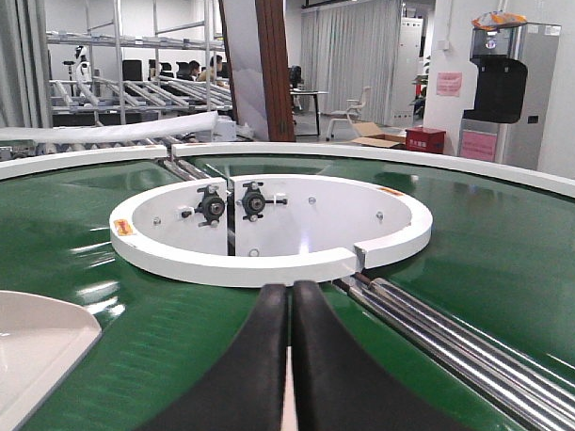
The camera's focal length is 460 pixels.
[request] From where this photo was taken, how far away is the surface at (78, 190)? No need to be exact.
[reply] Roughly 47 inches
[request] the surface at (463, 186) further than 30 inches from cam
[reply] Yes
[request] Pick the farther one: the surface at (297, 245) or the surface at (221, 340).
[reply] The surface at (297, 245)
[request] With the surface at (85, 396) as zero, what's the depth of the surface at (230, 6)? No need to be exact.
[reply] Roughly 70 inches
[request] distance from camera to the surface at (316, 371)? No need to be exact.
[reply] Roughly 3 inches
